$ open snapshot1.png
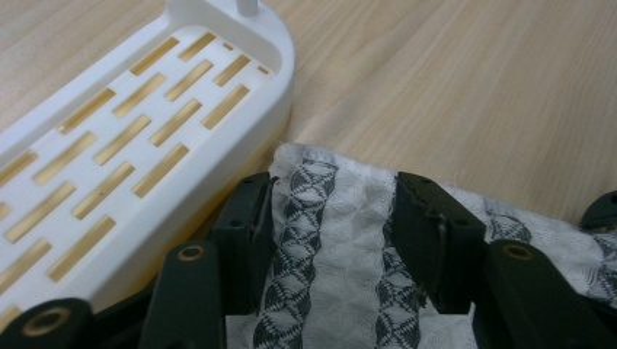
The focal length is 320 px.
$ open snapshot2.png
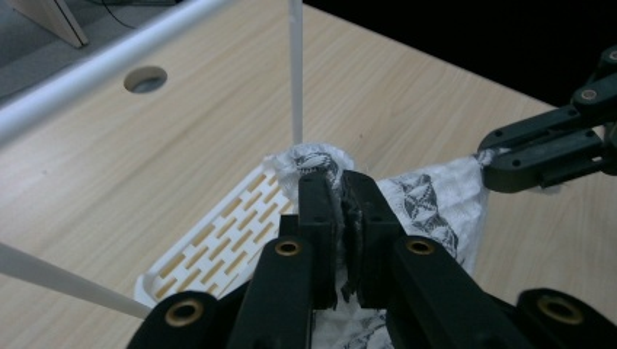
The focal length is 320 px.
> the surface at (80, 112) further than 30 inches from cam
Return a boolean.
false
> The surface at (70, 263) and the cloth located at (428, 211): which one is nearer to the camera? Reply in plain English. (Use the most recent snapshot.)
It's the cloth located at (428, 211).
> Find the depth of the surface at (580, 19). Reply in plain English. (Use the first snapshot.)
6.4 inches from the camera.
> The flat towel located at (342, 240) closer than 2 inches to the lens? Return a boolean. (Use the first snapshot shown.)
false
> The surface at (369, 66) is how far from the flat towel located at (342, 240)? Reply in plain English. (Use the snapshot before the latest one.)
Close to 3.2 inches.
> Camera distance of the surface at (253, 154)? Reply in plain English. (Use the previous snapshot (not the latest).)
The depth is 4.3 inches.
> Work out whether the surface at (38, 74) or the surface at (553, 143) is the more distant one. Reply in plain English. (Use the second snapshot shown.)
The surface at (38, 74) lies farther out.
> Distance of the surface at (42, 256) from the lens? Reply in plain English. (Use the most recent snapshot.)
9.8 inches or so.
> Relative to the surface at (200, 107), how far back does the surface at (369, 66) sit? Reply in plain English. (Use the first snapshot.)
The gap is 1.1 inches.
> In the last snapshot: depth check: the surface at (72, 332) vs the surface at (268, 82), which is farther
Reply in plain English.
The surface at (268, 82) is deeper.
